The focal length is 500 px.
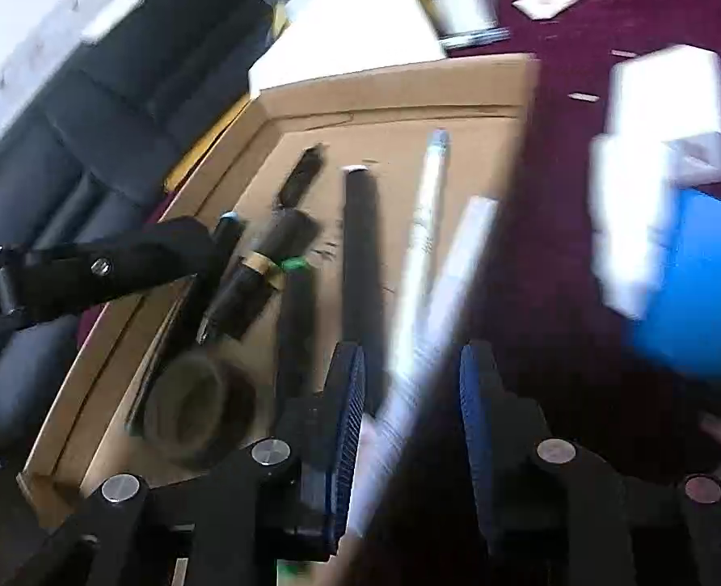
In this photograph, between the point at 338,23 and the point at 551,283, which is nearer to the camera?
the point at 551,283

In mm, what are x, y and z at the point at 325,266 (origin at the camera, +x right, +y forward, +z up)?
(-17, 244, 13)

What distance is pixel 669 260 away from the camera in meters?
0.145

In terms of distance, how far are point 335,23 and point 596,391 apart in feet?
0.947

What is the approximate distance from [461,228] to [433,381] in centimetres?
7.1

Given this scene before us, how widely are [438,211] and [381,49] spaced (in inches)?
5.46

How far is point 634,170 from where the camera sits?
15.5 cm

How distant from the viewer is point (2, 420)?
0.899 metres

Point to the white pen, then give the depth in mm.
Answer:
[422,221], 227 mm

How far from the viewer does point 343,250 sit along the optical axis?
22.9cm

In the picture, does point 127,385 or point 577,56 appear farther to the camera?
point 127,385

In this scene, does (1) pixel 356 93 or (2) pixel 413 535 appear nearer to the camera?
(2) pixel 413 535

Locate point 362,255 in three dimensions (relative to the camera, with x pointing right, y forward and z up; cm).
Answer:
(0.1, 22.4, 1.7)

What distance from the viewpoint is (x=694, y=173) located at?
162 millimetres

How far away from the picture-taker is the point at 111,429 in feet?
0.862

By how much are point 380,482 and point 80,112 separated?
3.677ft

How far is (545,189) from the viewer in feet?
0.690

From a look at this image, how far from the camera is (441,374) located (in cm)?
16.8
